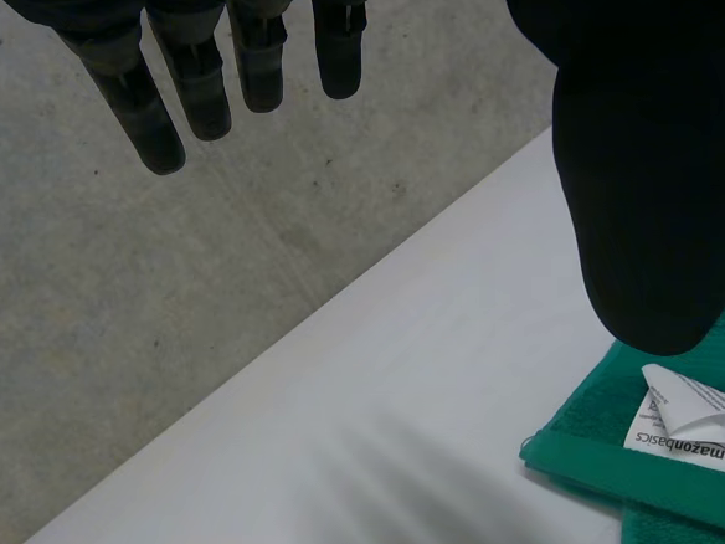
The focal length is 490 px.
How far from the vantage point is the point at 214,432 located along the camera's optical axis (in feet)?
1.738

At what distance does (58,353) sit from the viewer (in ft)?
1.928

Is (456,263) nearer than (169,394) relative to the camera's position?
Yes

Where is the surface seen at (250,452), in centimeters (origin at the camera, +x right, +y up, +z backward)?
(-10.3, -16.5, -43.9)

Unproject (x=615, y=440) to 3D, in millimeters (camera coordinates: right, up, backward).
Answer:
(120, -80, -231)

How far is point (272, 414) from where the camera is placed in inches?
19.11

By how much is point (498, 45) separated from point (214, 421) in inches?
29.54

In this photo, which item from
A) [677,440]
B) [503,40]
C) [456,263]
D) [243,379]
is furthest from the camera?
[503,40]

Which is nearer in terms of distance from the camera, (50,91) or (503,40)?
(50,91)

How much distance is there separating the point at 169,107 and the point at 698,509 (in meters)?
0.659

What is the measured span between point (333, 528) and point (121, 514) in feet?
1.023

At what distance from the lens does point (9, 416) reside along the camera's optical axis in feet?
1.865

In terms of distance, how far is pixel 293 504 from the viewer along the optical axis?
0.337 meters

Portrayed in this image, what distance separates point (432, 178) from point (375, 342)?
392 mm

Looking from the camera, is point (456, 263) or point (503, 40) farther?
point (503, 40)

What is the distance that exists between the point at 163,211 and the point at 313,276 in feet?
0.737

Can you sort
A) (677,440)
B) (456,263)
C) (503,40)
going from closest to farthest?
(677,440) < (456,263) < (503,40)

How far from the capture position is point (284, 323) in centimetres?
70.6

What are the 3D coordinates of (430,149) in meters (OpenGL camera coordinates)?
(0.109, 0.198, -0.796)

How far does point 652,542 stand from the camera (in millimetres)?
184

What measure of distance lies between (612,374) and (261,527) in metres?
0.251

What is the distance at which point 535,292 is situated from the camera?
401mm

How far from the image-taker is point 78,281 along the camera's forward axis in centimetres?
59.5
